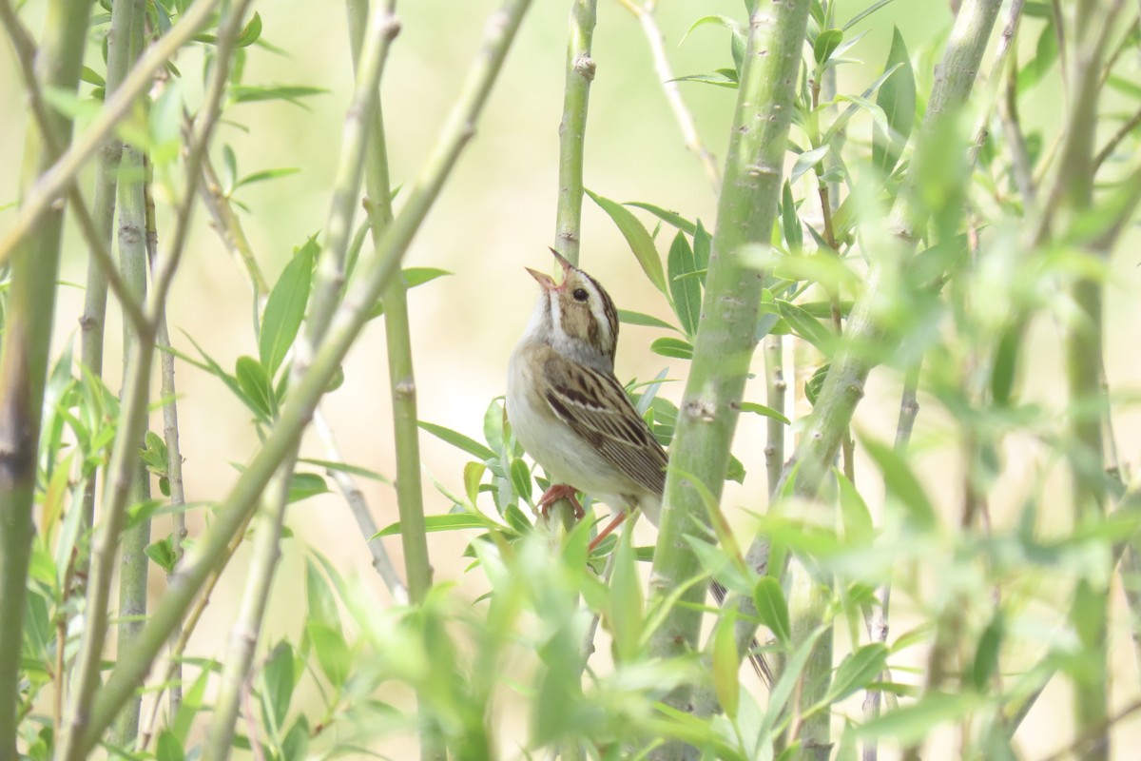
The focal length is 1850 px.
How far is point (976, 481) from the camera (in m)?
0.370
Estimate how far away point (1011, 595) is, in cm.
39.1
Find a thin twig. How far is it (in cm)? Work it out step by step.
Position in the image: (360, 511)
Endpoints: (315, 411), (401, 602)
Size in the image = √((401 − 315)² + (602 − 411)²) = 209 px
Actual size ≈ 6.1 cm
Distance from the camera = focal length × actual size / size in the image = 1850 × 6.1 / 209 = 54.0 cm
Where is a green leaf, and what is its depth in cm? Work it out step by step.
Position in the image: (895, 107)
Endpoints: (885, 173), (898, 28)
Size in the image = √((898 − 885)² + (173 − 28)²) = 146 px
Actual size ≈ 4.6 cm
Distance from the camera = focal length × actual size / size in the image = 1850 × 4.6 / 146 = 58.3 cm
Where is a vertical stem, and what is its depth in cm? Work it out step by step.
Position in the image: (138, 479)
Endpoints: (126, 742), (138, 23)
Size in the image = √((138 − 126)² + (742 − 23)²) = 719 px
Actual size ≈ 20.6 cm
Distance from the camera = focal length × actual size / size in the image = 1850 × 20.6 / 719 = 53.0 cm
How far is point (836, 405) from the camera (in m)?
0.498
